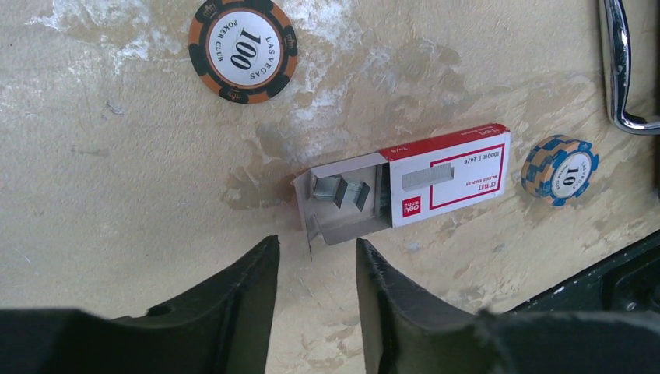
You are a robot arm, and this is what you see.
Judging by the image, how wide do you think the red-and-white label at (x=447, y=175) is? 3.9 cm.
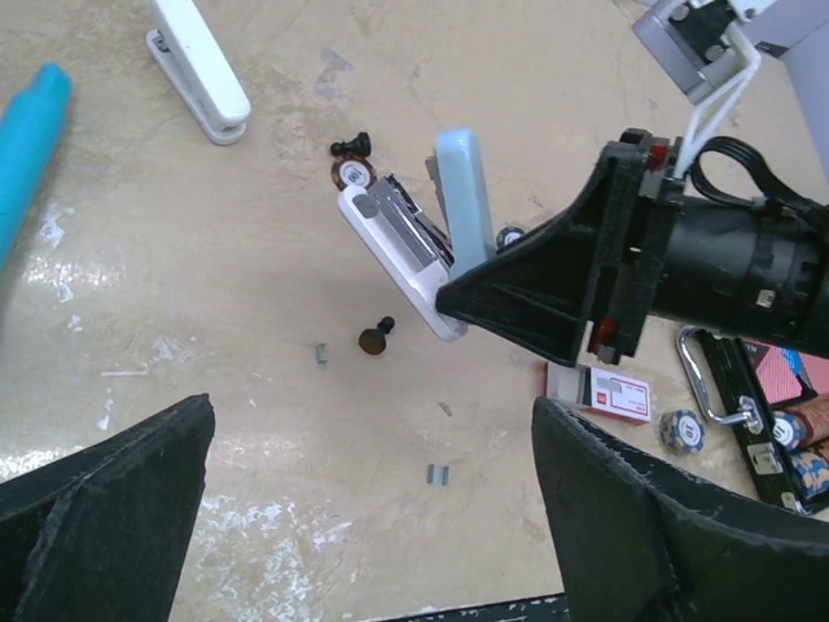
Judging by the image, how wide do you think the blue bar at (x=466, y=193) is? 2.3 cm.
